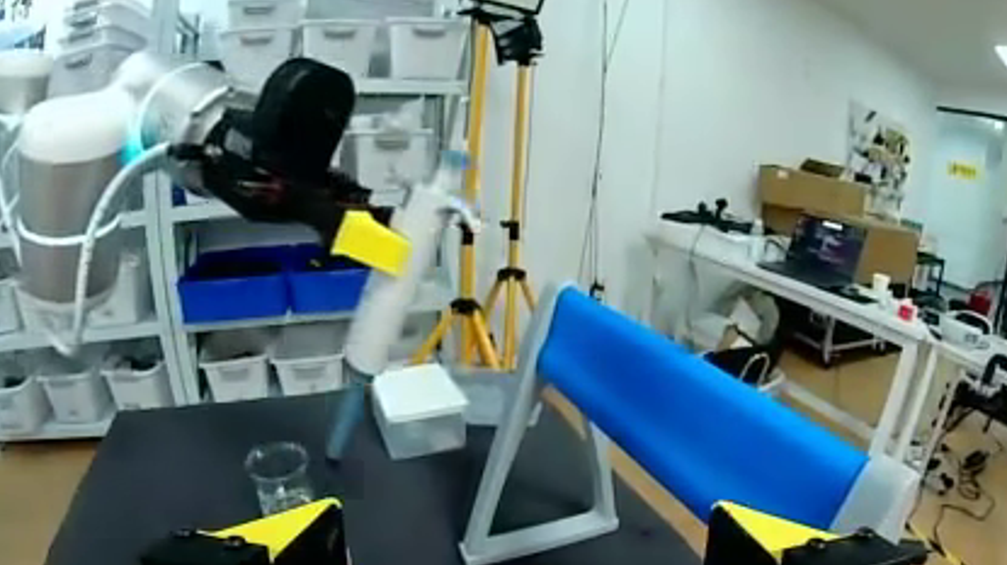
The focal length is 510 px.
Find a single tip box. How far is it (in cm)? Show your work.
Location: (416, 408)
Edges: (375, 419), (467, 398)
Apparent size = √((467 − 375)² + (419 − 398)²) = 94 px
Real size ≈ 11.7 cm
Distance = focal length × real size / apparent size = 510 × 11.7 / 94 = 63.5 cm
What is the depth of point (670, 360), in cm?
27.3
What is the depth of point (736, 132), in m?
2.90
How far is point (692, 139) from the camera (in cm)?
280.1
